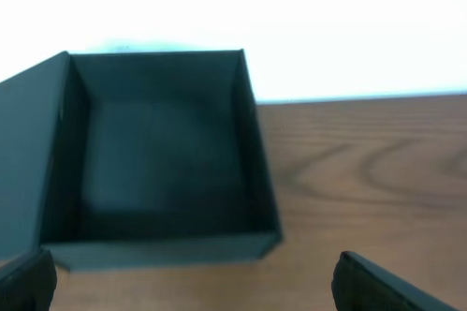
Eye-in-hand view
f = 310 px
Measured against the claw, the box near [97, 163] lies left.
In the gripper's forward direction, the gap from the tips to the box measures 23.3 cm.
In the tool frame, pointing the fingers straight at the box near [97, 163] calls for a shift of 10.5 cm left and 8.3 cm down.
